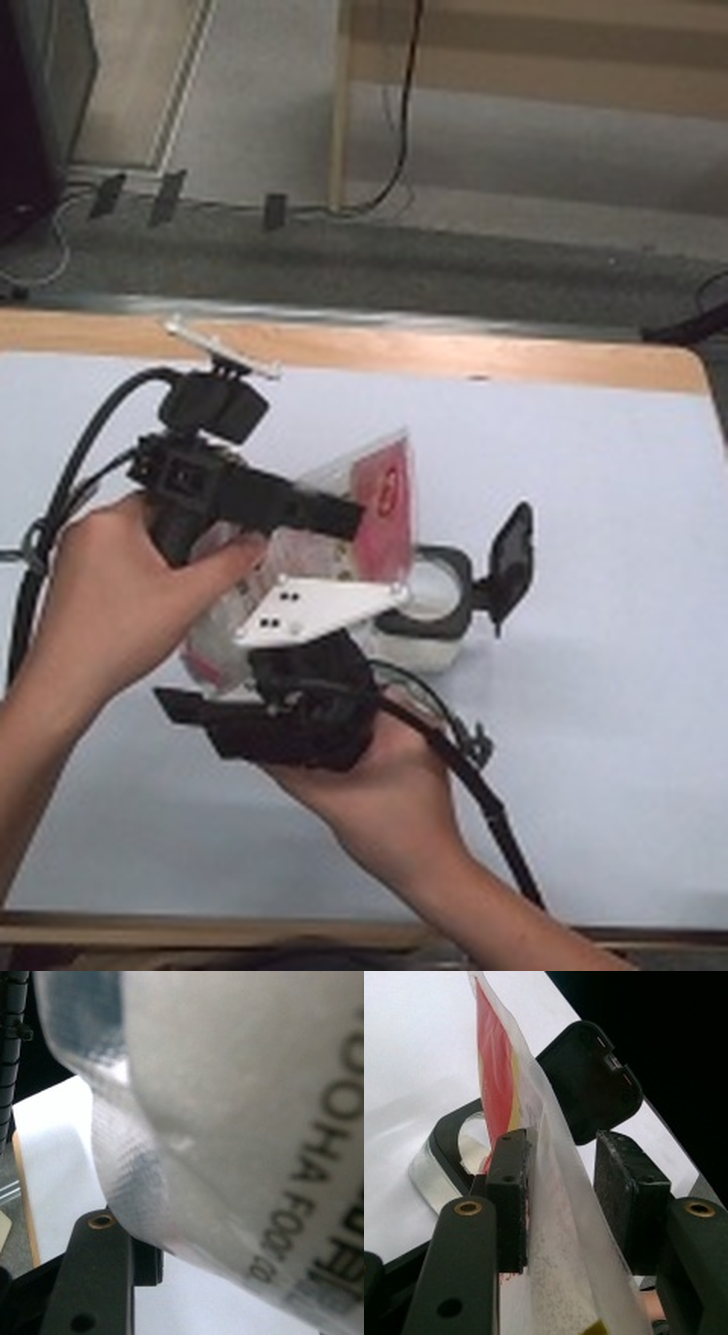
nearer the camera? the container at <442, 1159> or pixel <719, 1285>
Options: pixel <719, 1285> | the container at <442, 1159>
pixel <719, 1285>
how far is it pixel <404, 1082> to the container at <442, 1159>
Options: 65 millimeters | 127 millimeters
127 millimeters
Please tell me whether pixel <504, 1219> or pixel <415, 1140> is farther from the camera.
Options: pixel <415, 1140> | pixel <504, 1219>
pixel <415, 1140>
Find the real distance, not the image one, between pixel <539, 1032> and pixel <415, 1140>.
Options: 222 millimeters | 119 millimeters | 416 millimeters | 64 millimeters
222 millimeters
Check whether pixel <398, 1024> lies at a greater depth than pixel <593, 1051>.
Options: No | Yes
Yes
